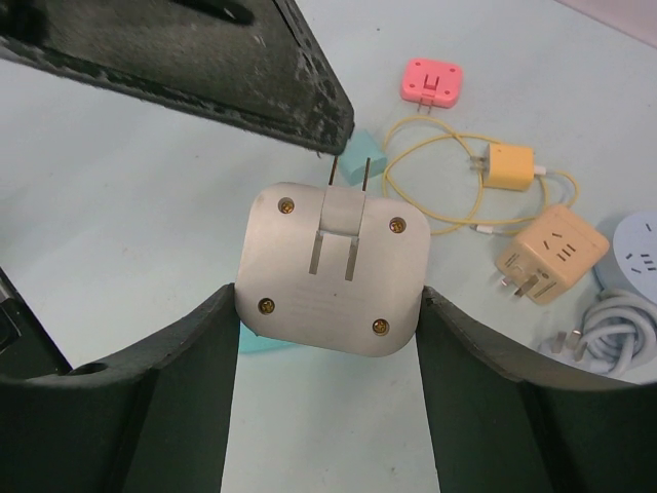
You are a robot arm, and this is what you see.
Relative to the camera, the orange cube adapter @ <554, 252> sits at a depth of 31.5 centimeters.
The nearer to the camera, of the white two-prong plug @ <331, 269> and the pink adapter @ <431, 80>, is the white two-prong plug.
Of pixel <379, 244> and pixel <177, 441>, the shallower in depth is pixel <177, 441>.
The depth of pixel <452, 101> is 44.3 centimeters.
The distance separating the pink adapter @ <431, 80> and the orange cube adapter @ <554, 252> is roughly 24.4 centimeters.
The actual distance between pixel <408, 462> and the white two-prong plug @ <331, 269> is close to 23.9 centimeters.
Along the camera's viewing axis, pixel <203, 443> is 10.0 centimeters out.
